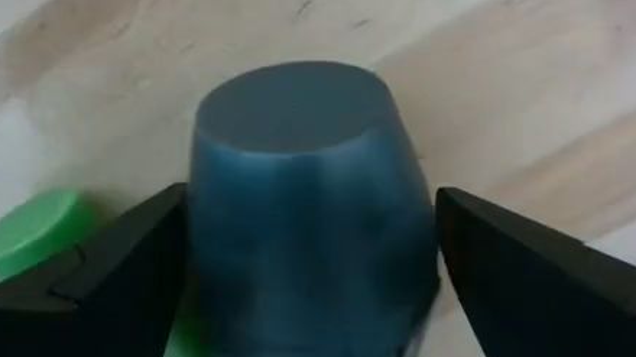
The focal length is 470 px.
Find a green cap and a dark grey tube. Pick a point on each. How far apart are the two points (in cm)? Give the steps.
Green cap: pixel (35, 233), depth ~ 9.7 cm
Dark grey tube: pixel (305, 221), depth ~ 8.2 cm
Offset across the image ~ 5.5 cm
Depth offset = 9.7 - 8.2 = 1.5 cm
Straight-line distance = sqrt(offset across the image**2 + depth offset**2) = sqrt(5.5**2 + 1.5**2) = 5.7 cm
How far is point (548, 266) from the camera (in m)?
0.07
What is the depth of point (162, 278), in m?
0.09
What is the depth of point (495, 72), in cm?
11.2
